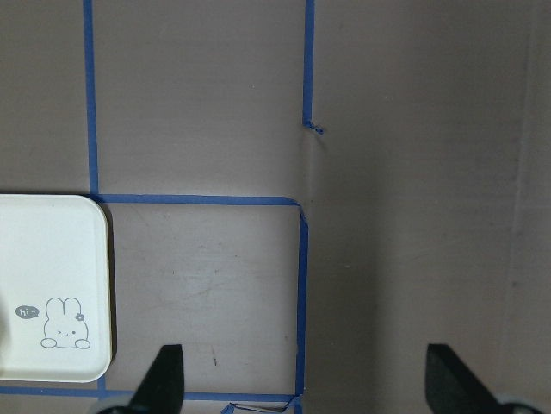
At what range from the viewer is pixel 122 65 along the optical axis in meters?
0.44

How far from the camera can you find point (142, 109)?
1.457 ft

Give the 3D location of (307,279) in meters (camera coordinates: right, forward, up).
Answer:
(0.035, 0.466, -0.082)

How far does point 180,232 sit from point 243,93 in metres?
0.17

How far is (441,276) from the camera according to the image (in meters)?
0.46

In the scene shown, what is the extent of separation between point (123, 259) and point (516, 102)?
47.6 centimetres

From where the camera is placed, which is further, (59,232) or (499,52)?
(59,232)

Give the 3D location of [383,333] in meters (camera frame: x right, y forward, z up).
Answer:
(0.125, 0.473, -0.147)

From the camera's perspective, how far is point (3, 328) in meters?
0.48

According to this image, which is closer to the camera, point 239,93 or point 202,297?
point 239,93

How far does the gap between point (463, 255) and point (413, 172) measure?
11.3 centimetres

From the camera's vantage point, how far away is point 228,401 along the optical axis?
0.49 m

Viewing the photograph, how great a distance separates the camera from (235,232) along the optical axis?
1.510 ft

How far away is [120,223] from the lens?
461 mm

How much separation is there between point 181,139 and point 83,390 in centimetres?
33.0

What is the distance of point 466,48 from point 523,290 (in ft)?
0.93

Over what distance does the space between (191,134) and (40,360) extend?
33.1cm

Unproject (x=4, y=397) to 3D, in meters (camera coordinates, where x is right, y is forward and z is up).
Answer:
(-0.339, 0.492, -0.234)

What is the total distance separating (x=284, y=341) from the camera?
1.562 feet

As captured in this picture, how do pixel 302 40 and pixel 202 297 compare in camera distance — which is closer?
pixel 302 40

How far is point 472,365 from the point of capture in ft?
1.56
